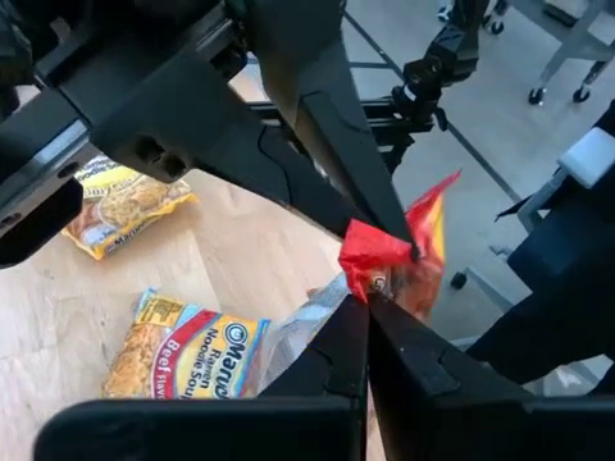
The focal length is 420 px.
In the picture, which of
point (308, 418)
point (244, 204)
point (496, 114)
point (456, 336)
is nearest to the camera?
point (308, 418)

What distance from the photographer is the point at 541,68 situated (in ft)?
12.125

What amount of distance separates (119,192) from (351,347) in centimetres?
41.3

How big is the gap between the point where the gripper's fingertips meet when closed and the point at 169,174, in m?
0.065

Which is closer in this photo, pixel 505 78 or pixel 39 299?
pixel 39 299

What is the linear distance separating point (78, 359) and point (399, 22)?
3764 mm

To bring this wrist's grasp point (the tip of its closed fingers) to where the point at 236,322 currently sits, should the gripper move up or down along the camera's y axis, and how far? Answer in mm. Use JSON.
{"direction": "down", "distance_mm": 62}

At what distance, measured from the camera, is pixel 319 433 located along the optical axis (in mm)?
35

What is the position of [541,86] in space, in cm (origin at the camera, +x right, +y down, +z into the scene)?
(181.7, -111.9, 314.8)

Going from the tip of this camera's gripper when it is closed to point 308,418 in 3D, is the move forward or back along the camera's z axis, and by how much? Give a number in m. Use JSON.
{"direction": "back", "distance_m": 0.074}

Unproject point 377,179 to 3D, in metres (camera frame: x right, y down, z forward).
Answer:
(0.018, -0.013, 0.106)

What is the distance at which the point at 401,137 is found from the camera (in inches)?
28.54

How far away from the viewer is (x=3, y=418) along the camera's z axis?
313 millimetres

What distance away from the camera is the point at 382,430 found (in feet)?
0.282

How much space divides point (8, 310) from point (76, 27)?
0.361m

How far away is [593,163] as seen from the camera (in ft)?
3.345

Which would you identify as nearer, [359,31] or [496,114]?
[496,114]

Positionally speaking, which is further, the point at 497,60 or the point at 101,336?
the point at 497,60

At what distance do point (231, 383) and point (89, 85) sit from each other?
289mm

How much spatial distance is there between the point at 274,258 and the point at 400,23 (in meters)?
3.567

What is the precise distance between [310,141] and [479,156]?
254.0 centimetres

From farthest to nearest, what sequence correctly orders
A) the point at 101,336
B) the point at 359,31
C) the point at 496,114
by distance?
the point at 359,31, the point at 496,114, the point at 101,336

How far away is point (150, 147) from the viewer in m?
0.099

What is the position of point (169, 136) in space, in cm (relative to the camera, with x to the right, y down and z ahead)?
(-3.0, -2.1, 9.2)

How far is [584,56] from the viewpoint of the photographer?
3.166 m

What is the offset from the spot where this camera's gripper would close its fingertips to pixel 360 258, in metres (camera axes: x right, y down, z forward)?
(-0.001, -0.013, -0.005)

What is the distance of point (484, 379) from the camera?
61mm
